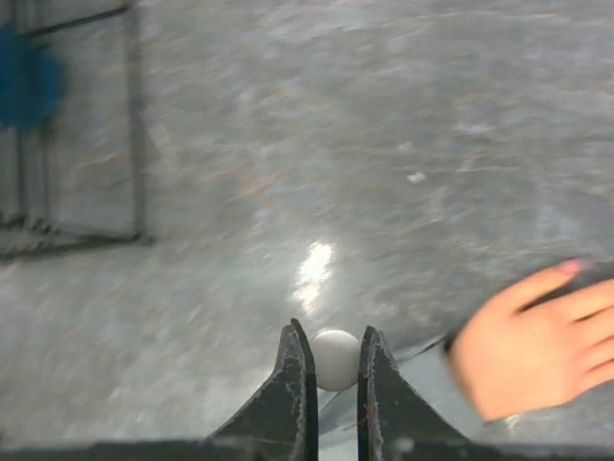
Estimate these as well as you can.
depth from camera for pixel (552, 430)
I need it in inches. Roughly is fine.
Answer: 14in.
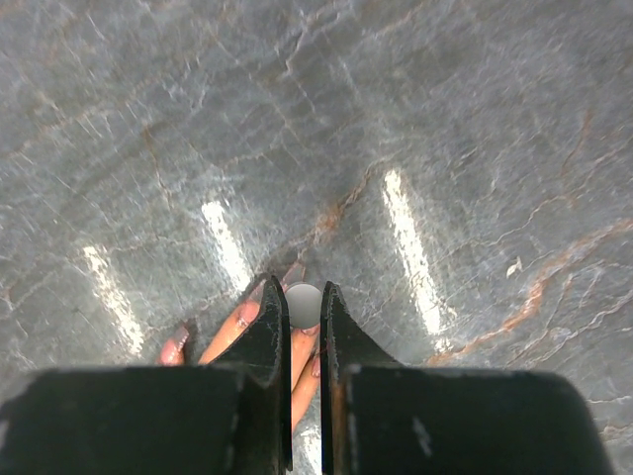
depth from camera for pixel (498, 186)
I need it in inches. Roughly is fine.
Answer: 7in.
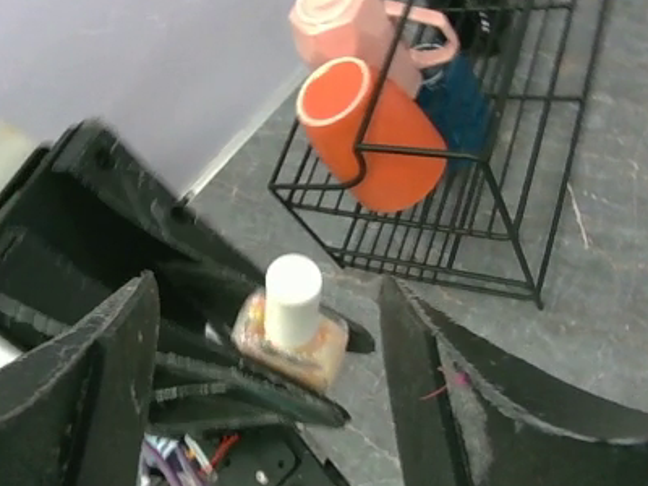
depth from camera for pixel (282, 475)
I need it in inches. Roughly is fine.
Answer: 23in.
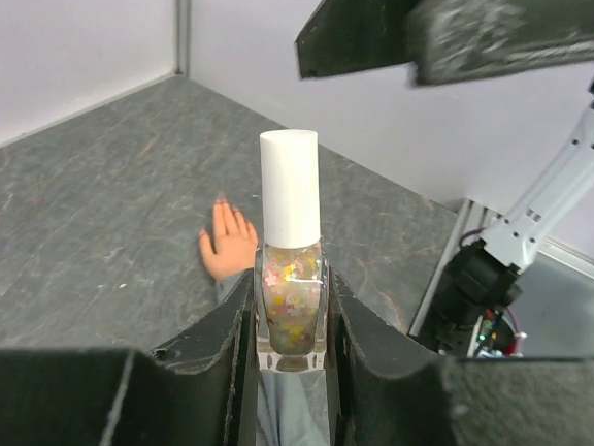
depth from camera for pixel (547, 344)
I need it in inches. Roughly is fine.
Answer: 24in.
